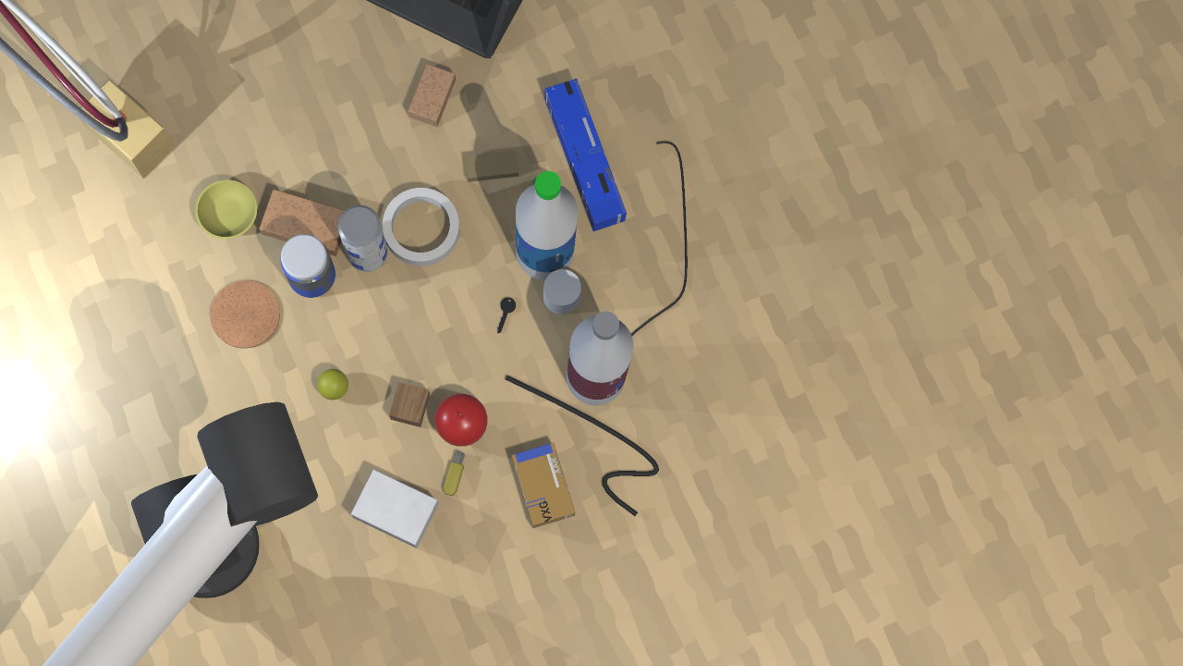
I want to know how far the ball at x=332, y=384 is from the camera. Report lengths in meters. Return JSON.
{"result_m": 2.39}
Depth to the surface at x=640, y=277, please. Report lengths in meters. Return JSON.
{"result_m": 2.47}
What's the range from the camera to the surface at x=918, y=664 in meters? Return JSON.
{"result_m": 2.37}
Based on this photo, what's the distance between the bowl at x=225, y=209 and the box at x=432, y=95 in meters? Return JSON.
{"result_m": 0.31}
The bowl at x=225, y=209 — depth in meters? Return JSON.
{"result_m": 2.47}
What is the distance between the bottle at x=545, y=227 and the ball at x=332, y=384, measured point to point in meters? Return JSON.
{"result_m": 0.36}
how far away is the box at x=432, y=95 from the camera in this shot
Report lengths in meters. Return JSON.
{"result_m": 2.49}
